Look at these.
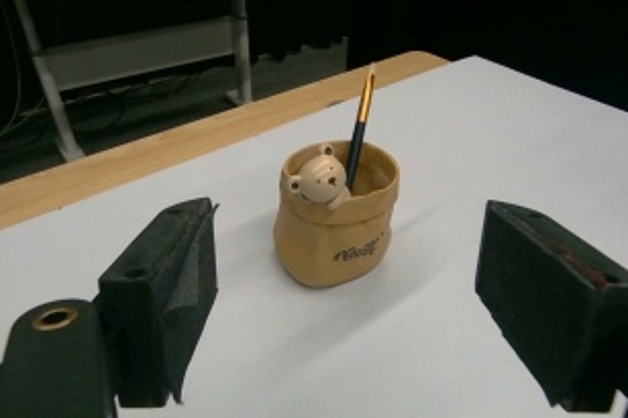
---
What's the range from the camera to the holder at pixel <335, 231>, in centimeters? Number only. 27.9
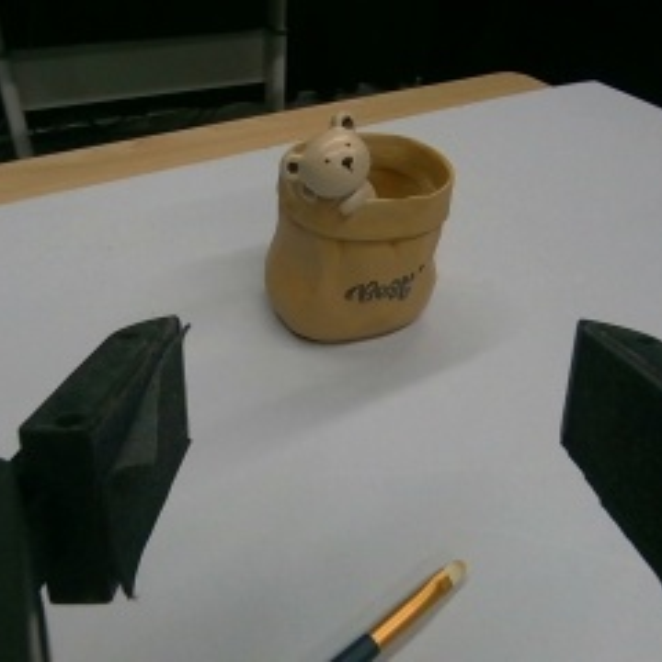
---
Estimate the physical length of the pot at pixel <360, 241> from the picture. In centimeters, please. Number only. 10.5
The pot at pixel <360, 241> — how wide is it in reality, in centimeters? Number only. 7.2
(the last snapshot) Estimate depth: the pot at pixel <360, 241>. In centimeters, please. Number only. 25.4
